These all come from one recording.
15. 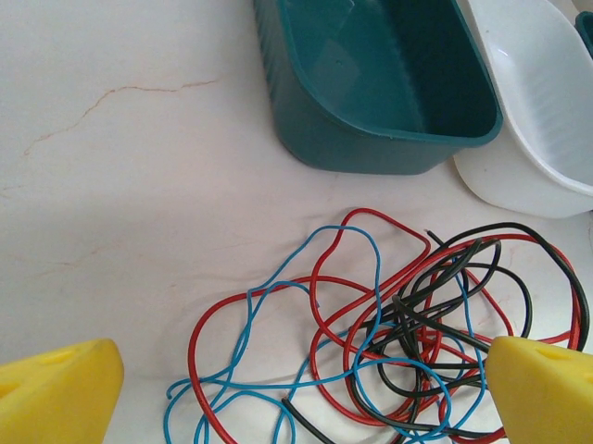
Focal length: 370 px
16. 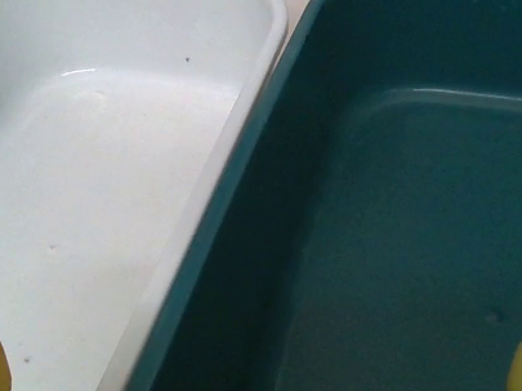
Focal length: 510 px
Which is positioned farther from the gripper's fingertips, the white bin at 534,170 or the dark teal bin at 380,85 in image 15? dark teal bin
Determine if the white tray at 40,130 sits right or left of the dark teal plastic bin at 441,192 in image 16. left
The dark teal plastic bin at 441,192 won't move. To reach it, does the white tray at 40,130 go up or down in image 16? down
